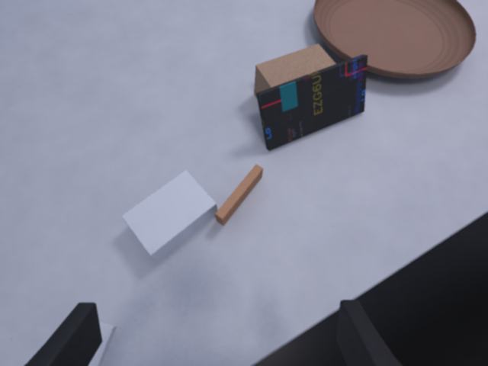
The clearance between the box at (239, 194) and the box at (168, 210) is 0.5 centimetres.
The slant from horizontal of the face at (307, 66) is 0°.
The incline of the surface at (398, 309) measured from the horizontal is 0°.
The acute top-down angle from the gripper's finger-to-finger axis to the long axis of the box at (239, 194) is 53°.
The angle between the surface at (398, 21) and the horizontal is 0°.
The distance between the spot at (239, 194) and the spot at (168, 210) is 8.5 centimetres.
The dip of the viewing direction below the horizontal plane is 64°.
